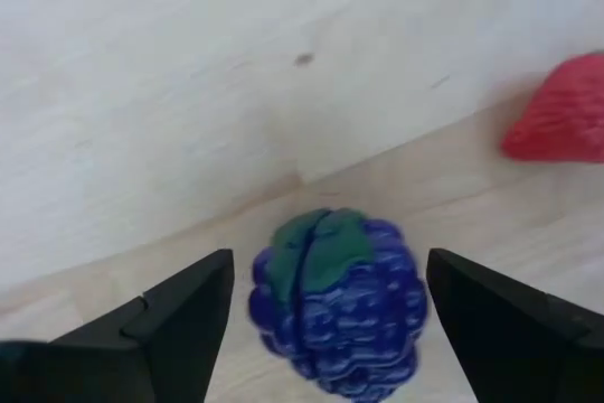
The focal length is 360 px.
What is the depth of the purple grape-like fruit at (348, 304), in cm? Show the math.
Real size ≈ 4.6 cm
Opposite edges: (253, 286), (426, 320)
Size in pixels = √((426 − 253)² + (320 − 286)²) = 176 px
Depth = focal length × real size / size in pixels = 360 × 4.6 / 176 = 9.4 cm
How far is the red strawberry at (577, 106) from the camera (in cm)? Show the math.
Real size ≈ 2.9 cm
Opposite edges: (577, 56), (577, 161)
Size in pixels = 161 − 56 = 105 px
Depth = focal length × real size / size in pixels = 360 × 2.9 / 105 = 9.9 cm
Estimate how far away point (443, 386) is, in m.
0.140
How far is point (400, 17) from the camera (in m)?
0.115
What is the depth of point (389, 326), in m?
0.090
